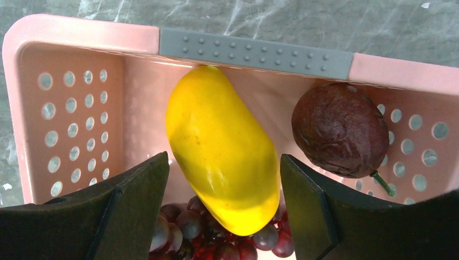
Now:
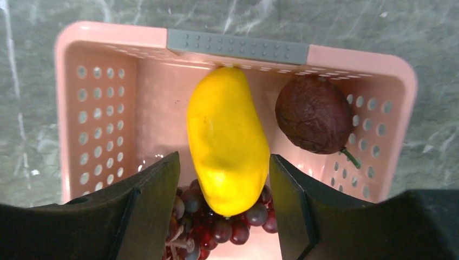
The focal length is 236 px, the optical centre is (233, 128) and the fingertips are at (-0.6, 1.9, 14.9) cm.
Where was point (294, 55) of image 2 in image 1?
[333, 67]
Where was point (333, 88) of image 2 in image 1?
[365, 99]
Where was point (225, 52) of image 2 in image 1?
[240, 62]
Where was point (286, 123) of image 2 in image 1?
[306, 141]
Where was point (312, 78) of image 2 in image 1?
[341, 86]
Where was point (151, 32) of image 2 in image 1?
[138, 32]
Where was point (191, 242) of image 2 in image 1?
out of view
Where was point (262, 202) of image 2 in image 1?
[272, 222]
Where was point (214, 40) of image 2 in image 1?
[224, 46]
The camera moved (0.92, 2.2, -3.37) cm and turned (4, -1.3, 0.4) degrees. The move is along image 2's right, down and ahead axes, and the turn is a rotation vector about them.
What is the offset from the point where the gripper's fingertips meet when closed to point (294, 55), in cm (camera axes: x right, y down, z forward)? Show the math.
In image 1: (333, 67)
Lens distortion: small
Without the rotation = (333, 67) rotated by (-4, 1.3, -0.4) degrees = (337, 83)
Disparity in x = 337 − 294 = 43 px
Pixels from centre = 337 − 233 = 104 px
Depth = (focal length × move right − pixels from centre × move ahead) / disparity = (236 × 0.92 − 104 × (-3.37)) / 43 = (217.12 − (-350.48)) / 43 = 567.6 / 43 = 13.2 cm
Right of the camera = (x − centre x) × depth / focal length = (294 − 233) × 13.2 / 236 = 3.4 cm
Down from the camera = (y − centre y) × depth / focal length = (55 − 128) × 13.2 / 236 = -4.1 cm
From the fingertips = (right, down, depth) − fingertips = (3.4, -4.1, 13.2) − (-0.6, 1.9, 14.9) = (4.0, -6.0, -1.7) cm
Between the fingers? no
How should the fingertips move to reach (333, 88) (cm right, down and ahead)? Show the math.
In image 1: (365, 99)
Lens distortion: small
Without the rotation = (365, 99) rotated by (-4, 1.3, -0.4) degrees = (371, 114)
Disparity in x = 371 − 333 = 38 px
Pixels from centre = 371 − 233 = 138 px
Depth = (focal length × move right − pixels from centre × move ahead) / disparity = (236 × 0.92 − 138 × (-3.37)) / 38 = (217.12 − (-465.06)) / 38 = 682.18 / 38 = 18.0 cm
Right of the camera = (x − centre x) × depth / focal length = (333 − 233) × 18.0 / 236 = 7.6 cm
Down from the camera = (y − centre y) × depth / focal length = (88 − 128) × 18.0 / 236 = -3.1 cm
From the fingertips = (right, down, depth) − fingertips = (7.6, -3.1, 18.0) − (-0.6, 1.9, 14.9) = (8.2, -5.0, 3.1) cm
Between the fingers? no
